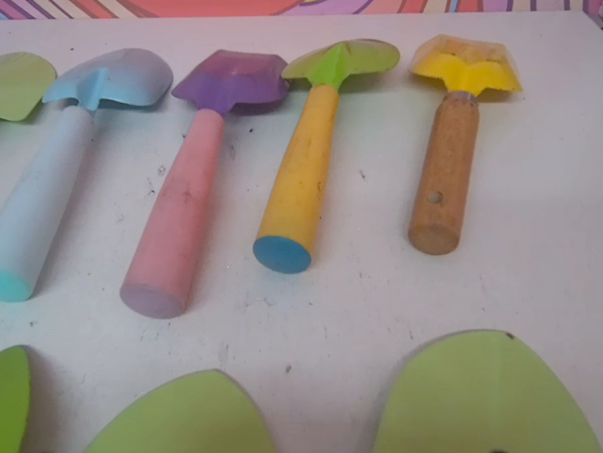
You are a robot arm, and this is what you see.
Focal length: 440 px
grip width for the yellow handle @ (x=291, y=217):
2.1 cm
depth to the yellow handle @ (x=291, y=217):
18.3 cm
